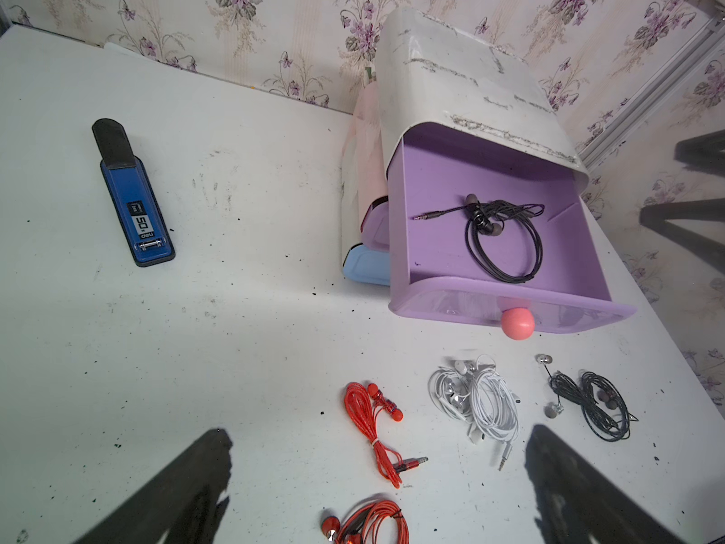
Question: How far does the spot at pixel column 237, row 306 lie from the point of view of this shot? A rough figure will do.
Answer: ~13 inches

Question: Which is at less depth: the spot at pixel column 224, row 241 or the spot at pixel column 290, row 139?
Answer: the spot at pixel column 224, row 241

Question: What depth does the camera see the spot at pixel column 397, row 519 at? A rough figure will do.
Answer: ~11 inches

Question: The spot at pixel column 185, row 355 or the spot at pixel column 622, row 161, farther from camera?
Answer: the spot at pixel column 622, row 161

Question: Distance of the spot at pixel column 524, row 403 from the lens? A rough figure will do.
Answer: ~15 inches

